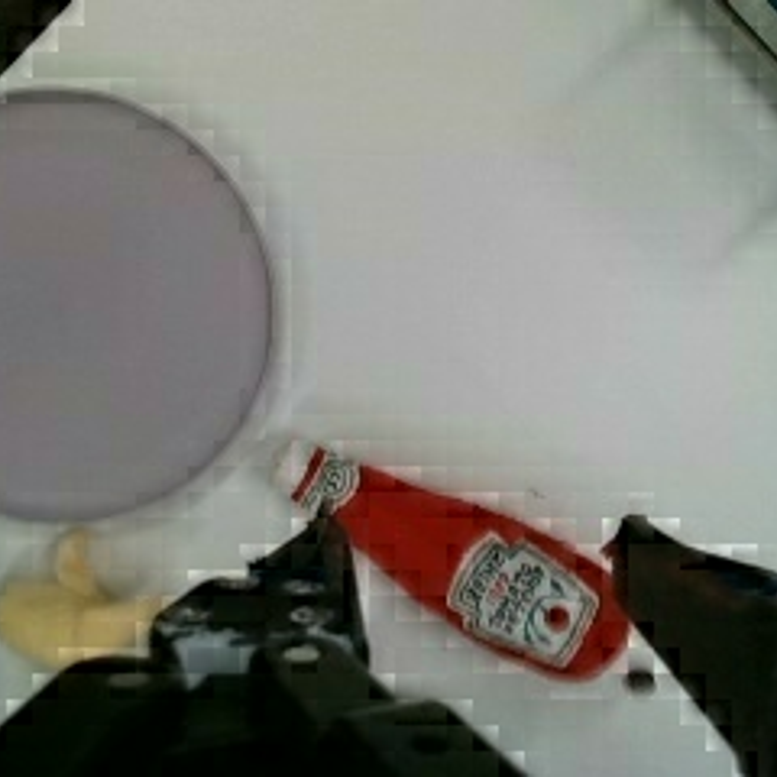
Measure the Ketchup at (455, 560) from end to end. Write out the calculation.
Real size ~ 21.1 cm
Opposite edges: (280, 473), (622, 643)
Apparent size = sqrt((622 - 280)**2 + (643 - 473)**2) = 382 px
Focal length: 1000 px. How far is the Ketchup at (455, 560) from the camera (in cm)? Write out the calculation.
Distance from the camera = focal length * real size / apparent size = 1000 * 21.1 / 382 = 55.2 cm
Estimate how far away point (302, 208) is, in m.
0.60
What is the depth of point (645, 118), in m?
0.61
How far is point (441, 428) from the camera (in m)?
0.59
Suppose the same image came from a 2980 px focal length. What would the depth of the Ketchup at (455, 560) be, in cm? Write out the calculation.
Distance from the camera = focal length * real size / apparent size = 2980 * 21.1 / 382 = 164.6 cm
